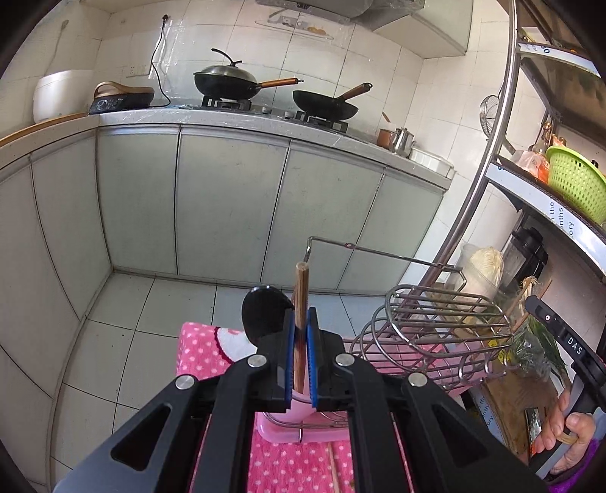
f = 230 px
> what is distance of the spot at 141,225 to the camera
80.3 cm.
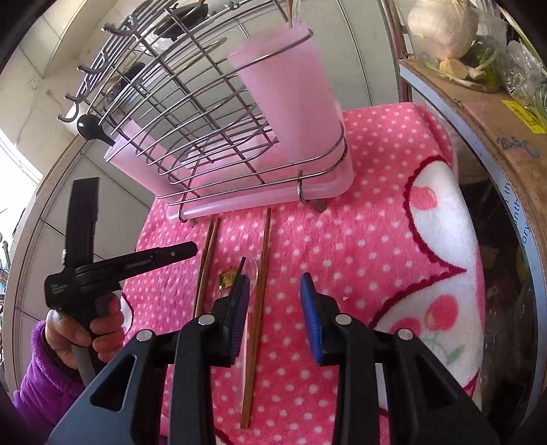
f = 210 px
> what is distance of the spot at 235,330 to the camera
7.7 cm.
